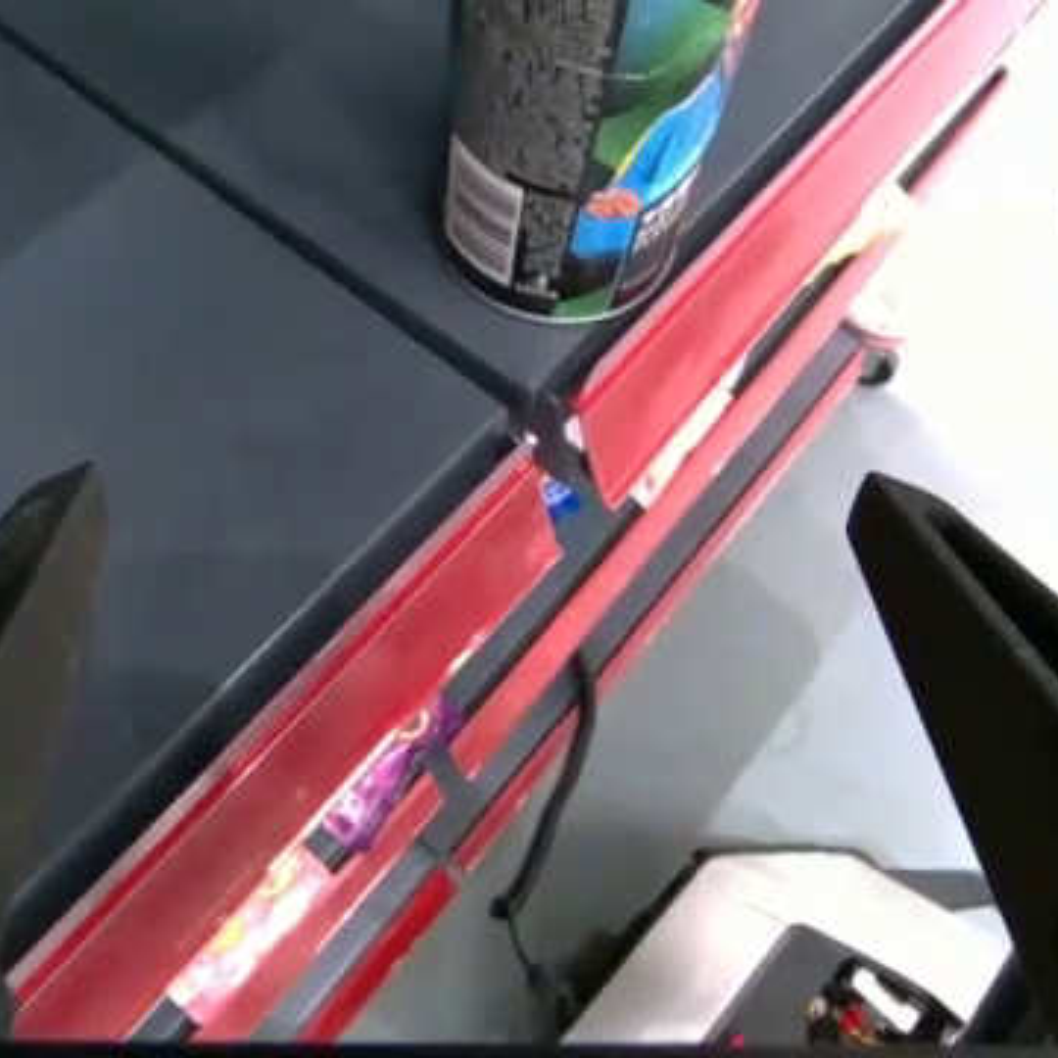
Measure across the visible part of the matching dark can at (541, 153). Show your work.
True size: about 5.9 cm
Edge pixels: (450, 147), (699, 164)
Apparent size = sqrt((699 - 450)^2 + (164 - 147)^2) = 250 px
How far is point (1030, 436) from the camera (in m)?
1.357
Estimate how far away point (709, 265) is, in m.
0.279
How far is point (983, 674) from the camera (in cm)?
10.2
